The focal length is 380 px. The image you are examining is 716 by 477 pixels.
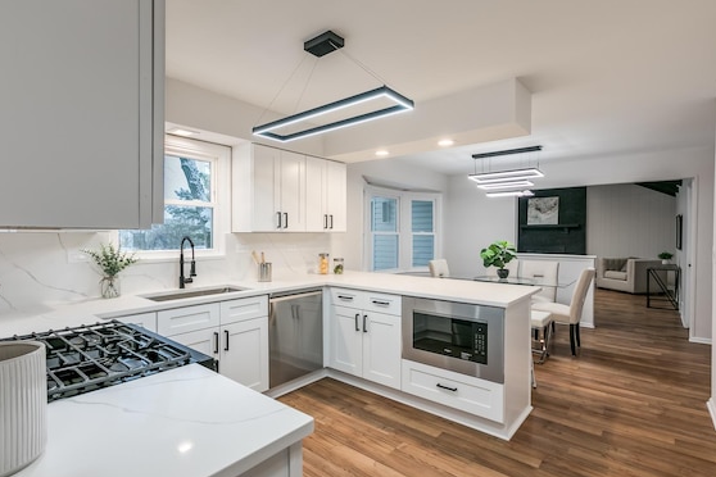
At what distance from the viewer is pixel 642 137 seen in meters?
4.64

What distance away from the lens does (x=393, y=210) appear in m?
6.10

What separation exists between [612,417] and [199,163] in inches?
155

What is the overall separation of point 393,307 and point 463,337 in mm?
600

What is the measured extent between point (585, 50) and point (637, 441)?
2562 mm

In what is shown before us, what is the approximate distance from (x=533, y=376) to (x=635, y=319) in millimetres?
3872

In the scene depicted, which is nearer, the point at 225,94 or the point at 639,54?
the point at 639,54

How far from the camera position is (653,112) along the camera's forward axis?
3.71m

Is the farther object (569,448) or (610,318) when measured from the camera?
(610,318)

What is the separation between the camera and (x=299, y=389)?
10.9 ft

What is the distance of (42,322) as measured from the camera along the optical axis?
5.91ft

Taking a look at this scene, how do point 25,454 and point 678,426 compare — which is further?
point 678,426

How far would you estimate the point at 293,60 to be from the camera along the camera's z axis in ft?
8.39

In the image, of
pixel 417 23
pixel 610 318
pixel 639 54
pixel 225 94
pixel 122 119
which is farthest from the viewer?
pixel 610 318

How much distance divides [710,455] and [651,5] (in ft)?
8.67

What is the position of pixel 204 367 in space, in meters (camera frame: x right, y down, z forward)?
(-0.51, 0.43, 1.24)

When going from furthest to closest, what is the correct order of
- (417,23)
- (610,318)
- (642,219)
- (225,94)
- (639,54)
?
(642,219) → (610,318) → (225,94) → (639,54) → (417,23)

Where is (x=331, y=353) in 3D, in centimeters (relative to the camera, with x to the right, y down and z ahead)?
(-25, 106, 351)

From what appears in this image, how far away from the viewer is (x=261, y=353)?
301 centimetres

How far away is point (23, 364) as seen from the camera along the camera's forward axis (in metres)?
0.68

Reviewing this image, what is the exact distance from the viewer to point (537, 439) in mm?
2595

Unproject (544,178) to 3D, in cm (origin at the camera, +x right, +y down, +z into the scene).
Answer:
(301, -96, 631)

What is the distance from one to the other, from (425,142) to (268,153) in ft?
4.68
